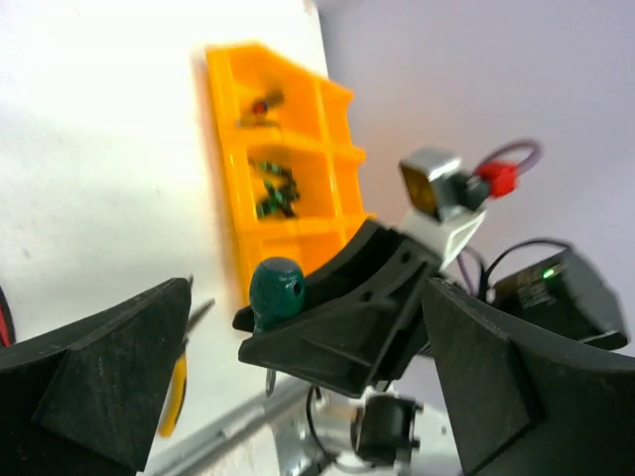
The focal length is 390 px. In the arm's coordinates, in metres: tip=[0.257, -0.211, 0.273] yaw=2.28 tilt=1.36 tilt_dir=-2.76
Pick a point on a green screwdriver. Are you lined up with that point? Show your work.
Green screwdriver: pixel (277, 292)
Going straight down, the gripper lands at: (17, 324)
Offset right in the picture ≈ 0.057 m
Offset up in the picture ≈ 0.012 m
Picture right, in the arm's axes = (cos(yaw), sin(yaw)) = (cos(2.28), sin(2.28)) = (-0.651, 0.759)
Picture up, in the arm's axes = (-sin(yaw), cos(yaw)) = (-0.759, -0.651)
Move = offset right * picture right + offset up * picture up = 0.057 * (-0.651, 0.759) + 0.012 * (-0.759, -0.651) = (-0.046, 0.035) m
New position = tip + move = (0.257, -0.211) + (-0.046, 0.035) = (0.211, -0.176) m
Distance to move = sqrt((-0.046)^2 + 0.035^2) = 0.058 m
Lined up (within 0.02 m)? 0.058 >= 0.02, so no
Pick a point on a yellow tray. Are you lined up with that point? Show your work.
Yellow tray: pixel (233, 198)
Going straight down, the gripper lands at: (17, 324)
Offset right in the picture ≈ 0.195 m
Offset up in the picture ≈ 0.172 m
Picture right, in the arm's axes = (cos(yaw), sin(yaw)) = (cos(2.28), sin(2.28)) = (-0.651, 0.759)
Picture up, in the arm's axes = (-sin(yaw), cos(yaw)) = (-0.759, -0.651)
Move = offset right * picture right + offset up * picture up = 0.195 * (-0.651, 0.759) + 0.172 * (-0.759, -0.651) = (-0.257, 0.036) m
New position = tip + move = (0.257, -0.211) + (-0.257, 0.036) = (0.000, -0.175) m
Distance to move = sqrt((-0.257)^2 + 0.036^2) = 0.260 m
Lined up (within 0.02 m)? 0.260 >= 0.02, so no
